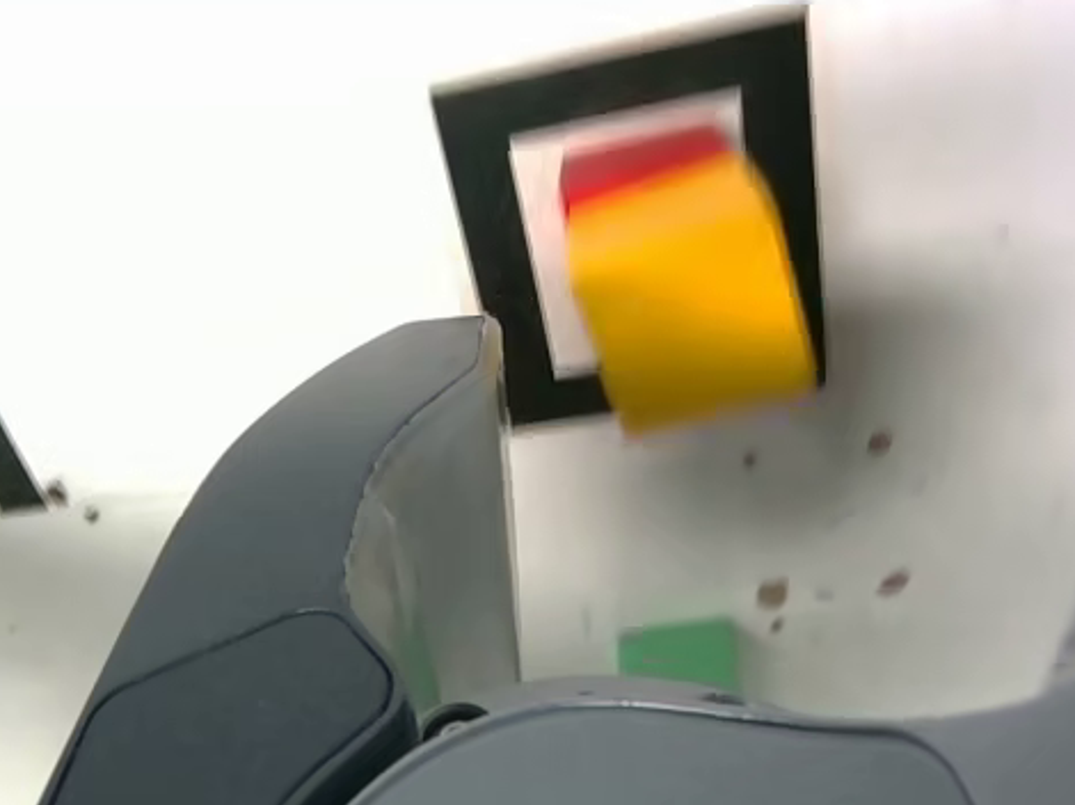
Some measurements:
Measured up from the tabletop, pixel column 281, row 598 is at nineteen centimetres.
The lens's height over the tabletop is twenty-five centimetres.
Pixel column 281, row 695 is twenty centimetres above the tabletop.
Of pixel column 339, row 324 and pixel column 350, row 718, pixel column 339, row 324 is lower.
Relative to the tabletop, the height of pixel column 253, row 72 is zero centimetres.
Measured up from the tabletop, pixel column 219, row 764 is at twenty centimetres.
